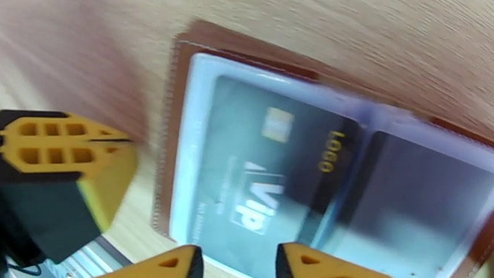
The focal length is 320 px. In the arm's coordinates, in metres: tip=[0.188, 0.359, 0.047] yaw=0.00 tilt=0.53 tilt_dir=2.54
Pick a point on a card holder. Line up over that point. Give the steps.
Card holder: pixel (360, 211)
Spot straight below the gripper: (276, 215)
Error right in the picture ≈ 0.032 m
Error up in the picture ≈ 0.007 m
Picture right, in the arm's axes = (cos(yaw), sin(yaw)) = (cos(0.00), sin(0.00)) = (1.000, 0.000)
Picture up, in the arm's axes = (-sin(yaw), cos(yaw)) = (0.000, 1.000)
Move = error right × picture right + error up × picture up = 0.032 × (1.000, 0.000) + 0.007 × (0.000, 1.000) = (0.032, 0.007) m
Goal = tip + move = (0.188, 0.359) + (0.032, 0.007) = (0.220, 0.366) m
Length of the move = √(0.032² + 0.007²) = 0.033 m
Already lined up (within 0.02 m)? 0.033 ≥ 0.02, so no
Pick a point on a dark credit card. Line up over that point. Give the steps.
Dark credit card: pixel (277, 154)
Spot straight below the gripper: (276, 215)
Error right in the picture ≈ 0.000 m
Error up in the picture ≈ 0.026 m
Picture right, in the arm's axes = (cos(yaw), sin(yaw)) = (cos(0.00), sin(0.00)) = (1.000, 0.000)
Picture up, in the arm's axes = (-sin(yaw), cos(yaw)) = (0.000, 1.000)
Move = error right × picture right + error up × picture up = 0.000 × (1.000, 0.000) + 0.026 × (0.000, 1.000) = (0.000, 0.026) m
Goal = tip + move = (0.188, 0.359) + (0.000, 0.026) = (0.188, 0.385) m
Length of the move = √(0.000² + 0.026²) = 0.026 m
Already lined up (within 0.02 m)? 0.026 ≥ 0.02, so no
